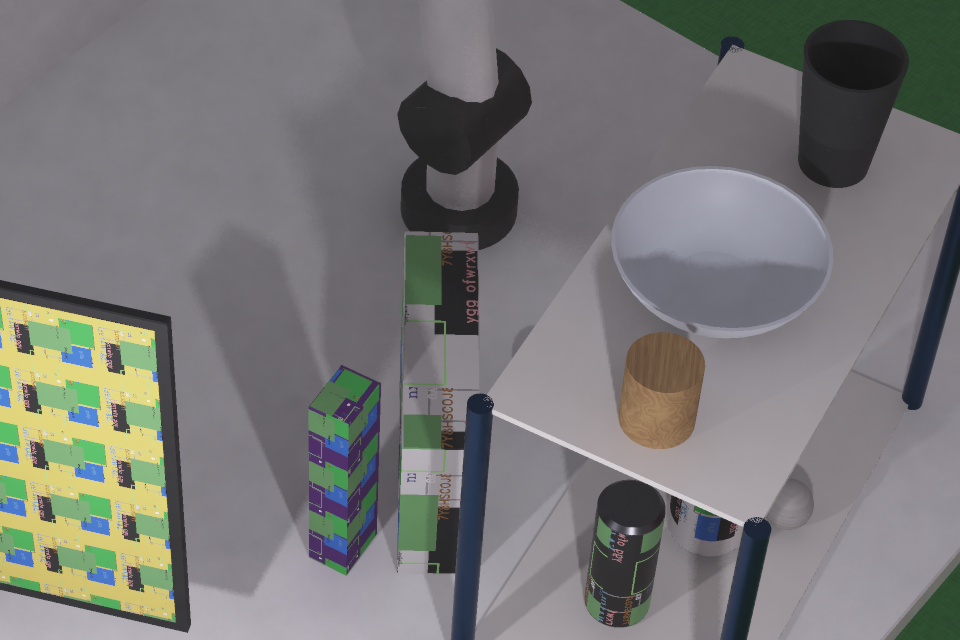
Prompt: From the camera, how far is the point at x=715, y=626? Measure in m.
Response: Roughly 2.10 meters from the viewpoint.

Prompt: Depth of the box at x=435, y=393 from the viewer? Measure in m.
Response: 2.03 meters or so.

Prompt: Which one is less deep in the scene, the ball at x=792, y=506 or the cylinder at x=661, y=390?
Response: The closer one is the cylinder.

